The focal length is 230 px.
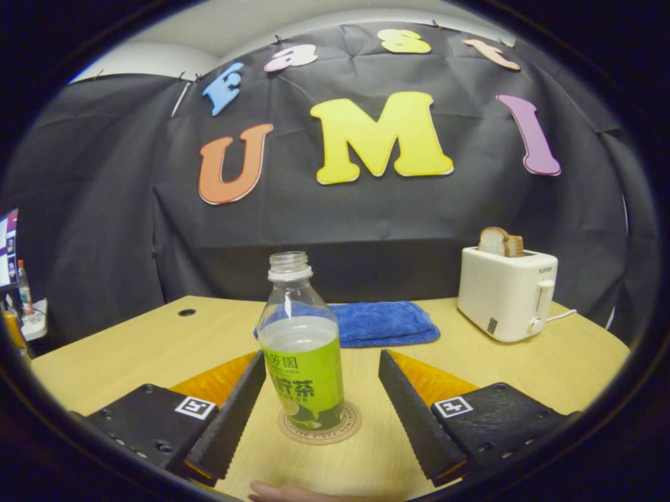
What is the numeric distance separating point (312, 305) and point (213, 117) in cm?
100.5

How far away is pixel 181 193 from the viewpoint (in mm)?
699

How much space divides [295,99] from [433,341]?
823 millimetres

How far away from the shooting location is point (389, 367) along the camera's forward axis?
0.386 feet

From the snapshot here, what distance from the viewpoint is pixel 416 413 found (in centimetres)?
6.5

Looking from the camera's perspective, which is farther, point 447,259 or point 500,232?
point 447,259

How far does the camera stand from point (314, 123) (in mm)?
544

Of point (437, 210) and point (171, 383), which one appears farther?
point (437, 210)

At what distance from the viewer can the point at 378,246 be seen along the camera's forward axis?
499mm

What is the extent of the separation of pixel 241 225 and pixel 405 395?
0.65m

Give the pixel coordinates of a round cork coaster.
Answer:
(324, 437)

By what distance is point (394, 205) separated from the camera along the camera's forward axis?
1.596 feet

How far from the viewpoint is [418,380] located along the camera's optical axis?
9.4cm

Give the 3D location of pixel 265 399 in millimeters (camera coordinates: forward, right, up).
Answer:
(221, -88, -221)

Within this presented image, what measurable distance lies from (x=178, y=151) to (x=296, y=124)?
609mm

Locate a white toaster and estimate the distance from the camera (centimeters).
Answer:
(507, 293), 25.7 centimeters

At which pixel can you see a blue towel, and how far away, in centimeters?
(381, 322), 35.1 centimeters

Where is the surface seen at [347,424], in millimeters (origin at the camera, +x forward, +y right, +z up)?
(161, 16, -200)

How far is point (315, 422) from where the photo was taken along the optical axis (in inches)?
5.00

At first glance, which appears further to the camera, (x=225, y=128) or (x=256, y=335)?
(x=225, y=128)

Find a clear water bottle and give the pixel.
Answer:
[301, 348]
